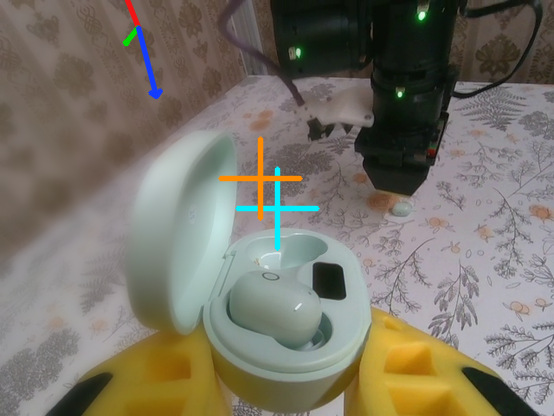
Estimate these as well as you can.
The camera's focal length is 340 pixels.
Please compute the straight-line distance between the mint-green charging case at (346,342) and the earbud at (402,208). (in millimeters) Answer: 350 mm.
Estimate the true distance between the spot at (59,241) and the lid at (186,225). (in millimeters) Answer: 501 mm.
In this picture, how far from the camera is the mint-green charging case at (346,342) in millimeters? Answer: 68 mm.
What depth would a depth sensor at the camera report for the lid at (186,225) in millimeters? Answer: 87 mm.
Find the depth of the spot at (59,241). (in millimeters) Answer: 487 mm.
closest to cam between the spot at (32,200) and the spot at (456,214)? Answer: The spot at (456,214).
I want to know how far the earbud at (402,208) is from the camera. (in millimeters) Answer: 393 mm.
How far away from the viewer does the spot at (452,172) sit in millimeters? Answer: 429 mm.
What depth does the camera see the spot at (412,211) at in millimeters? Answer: 393 mm.
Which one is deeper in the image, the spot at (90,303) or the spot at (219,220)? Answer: The spot at (90,303).
